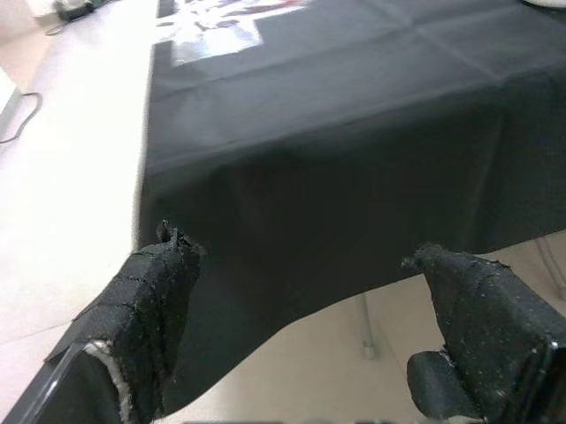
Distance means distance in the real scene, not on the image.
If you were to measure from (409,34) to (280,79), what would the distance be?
13.8 cm

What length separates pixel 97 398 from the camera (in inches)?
2.39

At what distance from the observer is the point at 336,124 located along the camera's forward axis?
10.89 inches

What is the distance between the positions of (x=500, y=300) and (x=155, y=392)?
0.071m

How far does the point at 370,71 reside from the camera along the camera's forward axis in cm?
31.5

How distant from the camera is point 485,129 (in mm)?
292

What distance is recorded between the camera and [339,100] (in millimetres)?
294

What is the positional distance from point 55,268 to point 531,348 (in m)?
1.204

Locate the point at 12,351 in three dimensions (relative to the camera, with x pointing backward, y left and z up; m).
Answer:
(-0.877, 0.674, -0.341)

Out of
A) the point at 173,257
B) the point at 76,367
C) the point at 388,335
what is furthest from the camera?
the point at 388,335

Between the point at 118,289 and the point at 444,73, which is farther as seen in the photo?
the point at 444,73

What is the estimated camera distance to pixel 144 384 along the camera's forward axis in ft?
0.227

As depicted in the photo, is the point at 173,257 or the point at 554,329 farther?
the point at 173,257

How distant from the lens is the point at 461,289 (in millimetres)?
83

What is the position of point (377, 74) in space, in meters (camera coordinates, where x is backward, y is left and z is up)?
(-0.312, -0.078, 0.120)

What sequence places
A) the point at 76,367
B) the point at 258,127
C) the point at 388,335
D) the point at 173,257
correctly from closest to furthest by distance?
1. the point at 76,367
2. the point at 173,257
3. the point at 258,127
4. the point at 388,335

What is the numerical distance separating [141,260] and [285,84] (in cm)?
27.4

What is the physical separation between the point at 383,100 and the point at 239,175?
129mm

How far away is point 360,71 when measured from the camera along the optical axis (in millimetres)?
318

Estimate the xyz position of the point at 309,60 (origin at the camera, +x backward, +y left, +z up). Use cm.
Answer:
(-34.3, -2.1, 14.6)

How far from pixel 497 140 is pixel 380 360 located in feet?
1.850

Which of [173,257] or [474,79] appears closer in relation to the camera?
[173,257]

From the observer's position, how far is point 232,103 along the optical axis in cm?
31.2
